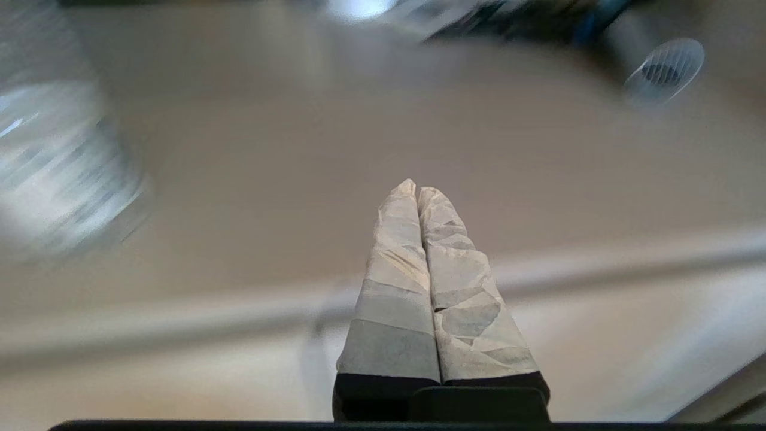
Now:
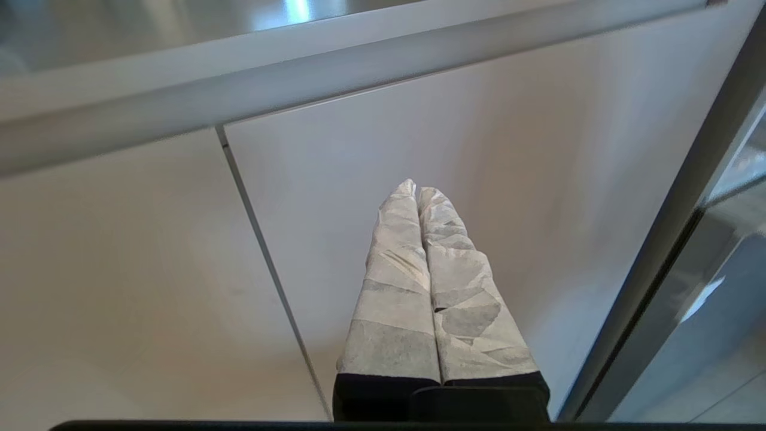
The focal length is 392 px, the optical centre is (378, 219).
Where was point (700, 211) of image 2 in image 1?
out of view
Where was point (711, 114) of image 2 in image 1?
out of view
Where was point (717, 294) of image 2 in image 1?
out of view
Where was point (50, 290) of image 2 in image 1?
out of view
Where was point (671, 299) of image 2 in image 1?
out of view
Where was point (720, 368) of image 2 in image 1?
out of view
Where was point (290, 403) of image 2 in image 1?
out of view
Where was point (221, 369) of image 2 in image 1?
out of view
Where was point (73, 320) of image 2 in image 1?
out of view
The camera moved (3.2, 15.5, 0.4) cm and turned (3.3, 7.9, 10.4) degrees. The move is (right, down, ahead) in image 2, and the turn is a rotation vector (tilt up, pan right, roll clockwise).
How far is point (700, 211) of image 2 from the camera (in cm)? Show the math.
In image 1: out of view, so can't triangulate
Depth by eye ≈ 55.3 cm
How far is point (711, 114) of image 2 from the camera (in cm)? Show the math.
In image 1: out of view, so can't triangulate
Depth by eye ≈ 48.1 cm
